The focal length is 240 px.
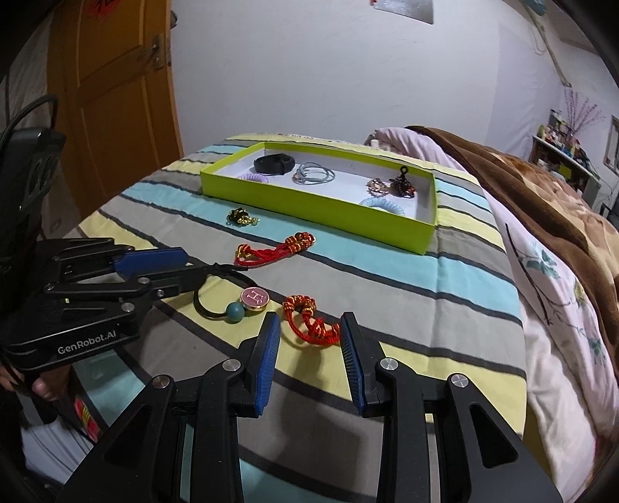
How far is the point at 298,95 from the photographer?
3.558 ft

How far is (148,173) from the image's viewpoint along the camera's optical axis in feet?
3.211

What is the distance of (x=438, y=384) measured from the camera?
68mm

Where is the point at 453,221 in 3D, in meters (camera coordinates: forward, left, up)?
(0.242, -0.172, 0.046)

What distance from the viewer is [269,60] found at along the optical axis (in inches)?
36.58

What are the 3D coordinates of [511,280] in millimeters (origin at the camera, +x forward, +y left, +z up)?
(178, -209, -21)

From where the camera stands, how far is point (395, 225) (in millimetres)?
199

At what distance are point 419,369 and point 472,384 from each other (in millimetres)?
75

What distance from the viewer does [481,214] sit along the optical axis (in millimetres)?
266

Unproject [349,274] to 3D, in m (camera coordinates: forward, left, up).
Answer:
(0.189, -0.034, -0.012)

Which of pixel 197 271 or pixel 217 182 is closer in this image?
pixel 197 271

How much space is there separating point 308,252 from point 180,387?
0.516 ft

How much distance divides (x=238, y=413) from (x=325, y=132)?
4.681 ft

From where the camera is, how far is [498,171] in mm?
456

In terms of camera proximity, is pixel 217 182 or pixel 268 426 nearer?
pixel 268 426

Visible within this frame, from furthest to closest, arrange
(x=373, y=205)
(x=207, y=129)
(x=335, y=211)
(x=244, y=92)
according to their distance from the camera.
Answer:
(x=207, y=129) → (x=244, y=92) → (x=373, y=205) → (x=335, y=211)

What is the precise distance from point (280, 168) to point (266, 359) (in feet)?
0.953

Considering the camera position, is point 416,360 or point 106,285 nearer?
point 106,285

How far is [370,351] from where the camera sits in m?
0.086

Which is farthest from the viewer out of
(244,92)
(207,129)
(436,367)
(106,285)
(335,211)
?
(207,129)

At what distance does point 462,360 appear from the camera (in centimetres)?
12.7

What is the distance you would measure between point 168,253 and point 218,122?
1321 mm

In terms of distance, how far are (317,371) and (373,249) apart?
12.2cm
